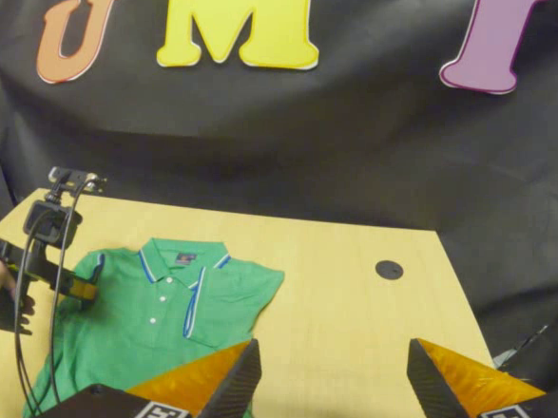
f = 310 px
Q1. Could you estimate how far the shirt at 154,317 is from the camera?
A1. About 16.3 in from the camera.

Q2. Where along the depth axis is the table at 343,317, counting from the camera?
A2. That's 16.7 in.

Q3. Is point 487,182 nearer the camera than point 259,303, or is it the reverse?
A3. It's point 259,303.

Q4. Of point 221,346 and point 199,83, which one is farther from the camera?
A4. point 199,83

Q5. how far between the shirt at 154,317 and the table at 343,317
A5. Around 11.4 in.

